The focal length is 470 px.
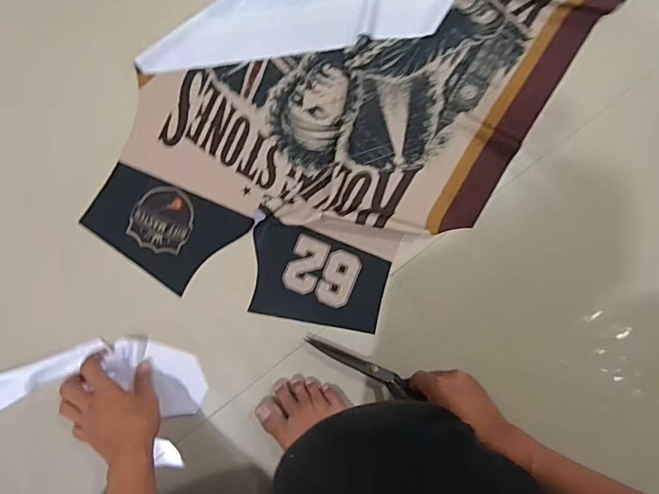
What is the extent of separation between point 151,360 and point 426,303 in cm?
40.0

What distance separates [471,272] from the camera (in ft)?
2.322

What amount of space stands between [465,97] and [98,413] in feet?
2.181

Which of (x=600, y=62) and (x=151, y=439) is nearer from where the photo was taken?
(x=151, y=439)

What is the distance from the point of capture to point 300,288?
2.208 feet

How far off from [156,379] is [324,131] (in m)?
0.424

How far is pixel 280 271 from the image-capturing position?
26.60 inches

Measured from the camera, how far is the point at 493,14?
0.742m

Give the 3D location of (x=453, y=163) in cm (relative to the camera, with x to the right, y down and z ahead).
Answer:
(18.1, -12.1, 70.9)

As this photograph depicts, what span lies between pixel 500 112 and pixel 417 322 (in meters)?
0.334

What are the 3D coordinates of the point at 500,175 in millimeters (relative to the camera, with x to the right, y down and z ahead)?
(249, -103, 709)

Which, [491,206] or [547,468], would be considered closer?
[547,468]

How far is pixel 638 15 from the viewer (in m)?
0.738

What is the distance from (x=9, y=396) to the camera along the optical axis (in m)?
0.623

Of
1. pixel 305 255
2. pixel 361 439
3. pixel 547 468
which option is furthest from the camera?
pixel 305 255

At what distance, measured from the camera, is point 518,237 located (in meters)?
0.720

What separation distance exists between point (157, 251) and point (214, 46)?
32.2cm

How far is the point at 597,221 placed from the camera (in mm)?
721

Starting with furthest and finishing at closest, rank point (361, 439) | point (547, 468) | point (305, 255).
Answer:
point (305, 255), point (547, 468), point (361, 439)

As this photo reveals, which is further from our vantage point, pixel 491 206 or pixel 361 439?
pixel 491 206

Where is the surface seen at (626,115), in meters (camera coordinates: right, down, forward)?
(0.442, -0.195, 0.736)

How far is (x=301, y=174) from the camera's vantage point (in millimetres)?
698

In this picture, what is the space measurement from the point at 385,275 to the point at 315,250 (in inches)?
4.22
